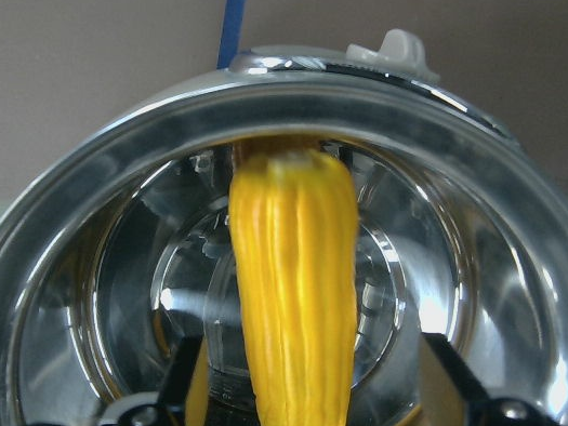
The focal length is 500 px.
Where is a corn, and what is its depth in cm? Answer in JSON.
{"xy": [293, 203], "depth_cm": 18.6}
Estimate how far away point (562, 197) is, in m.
0.17
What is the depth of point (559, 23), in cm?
28.3
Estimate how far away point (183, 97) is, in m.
0.15
